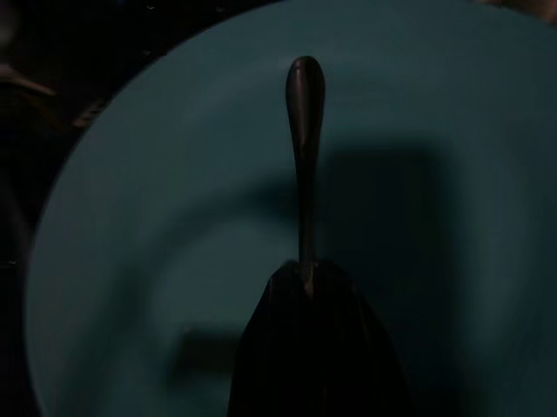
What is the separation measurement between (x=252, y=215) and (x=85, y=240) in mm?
64

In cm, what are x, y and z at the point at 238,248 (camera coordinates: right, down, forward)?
(-1.7, 1.7, 13.3)

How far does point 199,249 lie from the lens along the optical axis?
0.133 m

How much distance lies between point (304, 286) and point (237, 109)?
0.086 m

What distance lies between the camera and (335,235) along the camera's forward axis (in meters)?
0.115

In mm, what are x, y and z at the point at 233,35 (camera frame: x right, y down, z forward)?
(-21, -70, 146)

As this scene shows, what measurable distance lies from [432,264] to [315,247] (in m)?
0.037

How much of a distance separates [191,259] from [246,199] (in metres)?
0.031

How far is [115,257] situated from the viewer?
131mm

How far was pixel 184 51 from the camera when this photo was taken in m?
0.151

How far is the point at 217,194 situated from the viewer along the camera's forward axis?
140 mm

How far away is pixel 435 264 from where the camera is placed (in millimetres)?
111

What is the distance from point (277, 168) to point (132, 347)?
8.6 centimetres

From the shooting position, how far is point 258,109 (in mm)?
145

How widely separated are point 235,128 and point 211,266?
5.7 centimetres

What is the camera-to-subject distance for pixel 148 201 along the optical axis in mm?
141

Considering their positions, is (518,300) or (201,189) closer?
(518,300)

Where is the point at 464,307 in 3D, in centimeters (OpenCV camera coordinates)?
(5.6, 3.2, 10.8)

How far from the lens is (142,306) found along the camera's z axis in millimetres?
130

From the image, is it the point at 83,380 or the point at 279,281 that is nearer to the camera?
the point at 279,281

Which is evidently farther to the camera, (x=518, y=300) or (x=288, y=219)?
(x=288, y=219)
